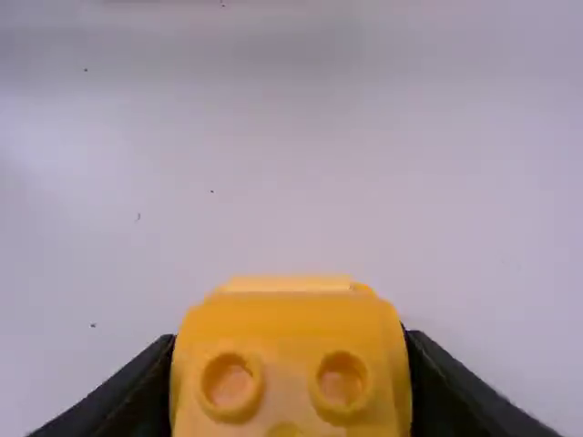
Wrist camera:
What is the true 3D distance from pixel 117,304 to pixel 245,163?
It's about 0.084 meters.
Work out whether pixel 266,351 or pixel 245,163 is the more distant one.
Pixel 245,163 is farther.
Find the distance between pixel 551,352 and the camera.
0.112 meters.
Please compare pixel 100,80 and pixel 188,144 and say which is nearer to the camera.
The closer one is pixel 188,144.
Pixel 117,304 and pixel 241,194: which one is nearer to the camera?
Pixel 117,304, I think.
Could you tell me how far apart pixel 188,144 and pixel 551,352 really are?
That's roughly 0.174 meters.
